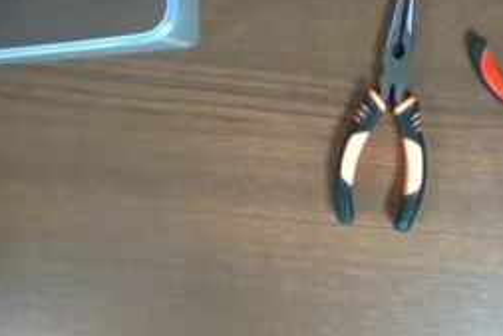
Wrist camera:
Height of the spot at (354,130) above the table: 0.6 inches.
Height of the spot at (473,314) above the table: 0.0 inches.
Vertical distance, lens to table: 17.9 inches.
